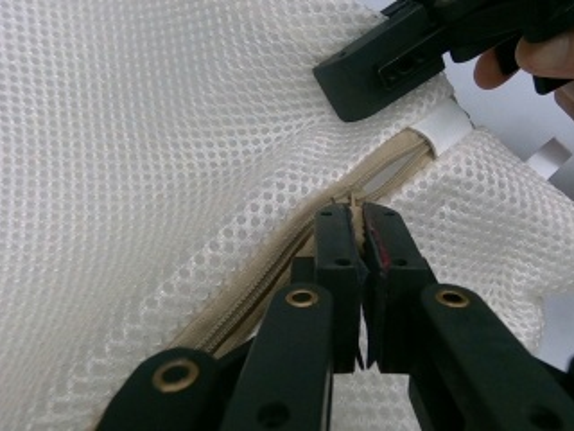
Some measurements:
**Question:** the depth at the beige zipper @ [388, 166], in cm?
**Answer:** 15 centimetres or so.

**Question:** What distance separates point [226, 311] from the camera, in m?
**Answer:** Estimated at 0.10 metres.

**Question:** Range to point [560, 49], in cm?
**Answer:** 10 centimetres from the camera.

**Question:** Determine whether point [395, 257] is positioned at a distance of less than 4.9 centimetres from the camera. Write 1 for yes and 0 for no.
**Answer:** 0

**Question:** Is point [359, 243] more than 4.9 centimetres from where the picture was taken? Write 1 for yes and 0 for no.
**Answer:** 1

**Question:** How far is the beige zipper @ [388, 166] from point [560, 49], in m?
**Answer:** Somewhere around 0.06 metres.

